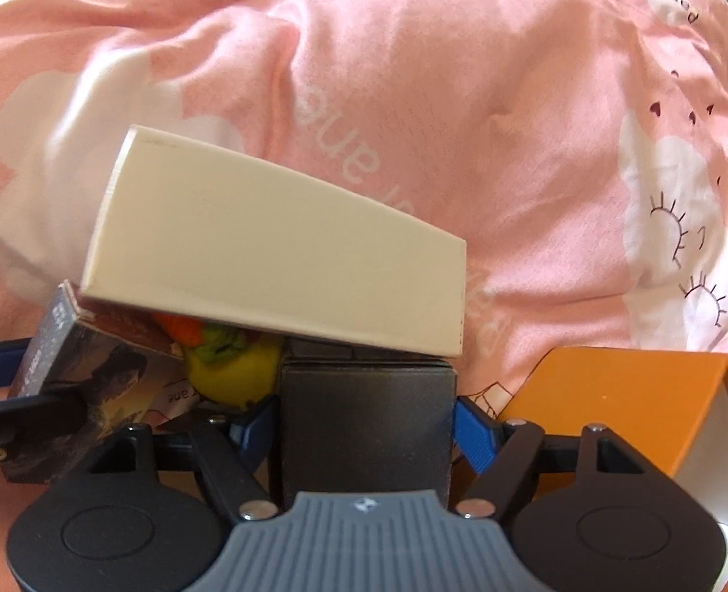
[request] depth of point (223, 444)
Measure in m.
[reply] 0.078 metres
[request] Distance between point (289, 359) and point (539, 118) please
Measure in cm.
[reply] 16.9 centimetres
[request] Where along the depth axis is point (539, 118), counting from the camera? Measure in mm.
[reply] 163 millimetres
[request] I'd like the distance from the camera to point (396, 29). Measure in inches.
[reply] 5.4 inches
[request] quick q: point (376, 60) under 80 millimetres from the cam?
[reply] no
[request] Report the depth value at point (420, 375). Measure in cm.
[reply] 12.8 centimetres
